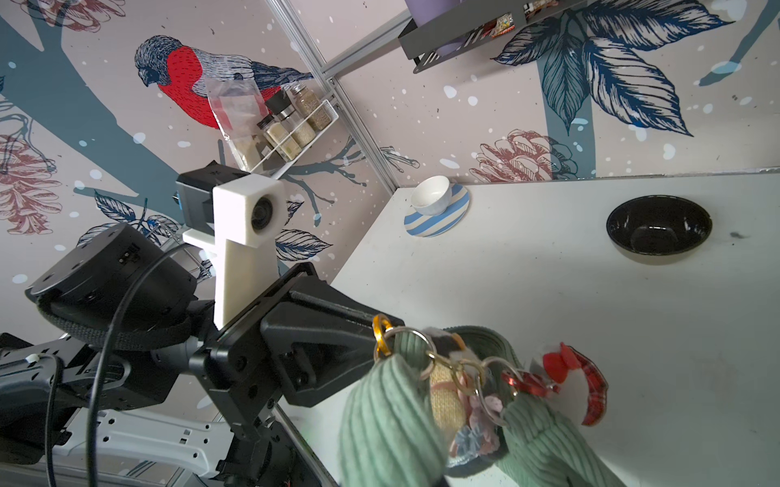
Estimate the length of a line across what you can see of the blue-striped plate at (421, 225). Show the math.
Real span ≈ 19.6 cm
Opposite edges: (405, 229), (469, 198)
Span in pixels = √((469 - 405)² + (229 - 198)²) = 71 px
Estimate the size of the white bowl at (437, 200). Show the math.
Real span ≈ 11.2 cm
Opposite edges: (431, 177), (431, 215)
Span in pixels = 215 - 177 = 38 px
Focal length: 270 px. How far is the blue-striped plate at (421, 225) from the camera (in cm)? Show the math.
Depth = focal length · real span / span in pixels = 270 · 19.6 / 71 = 74.5 cm
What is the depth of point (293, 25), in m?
0.73
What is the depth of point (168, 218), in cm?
62.5
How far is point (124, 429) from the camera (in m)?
0.37
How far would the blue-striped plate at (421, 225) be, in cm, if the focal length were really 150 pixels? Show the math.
Depth = focal length · real span / span in pixels = 150 · 19.6 / 71 = 41.4 cm
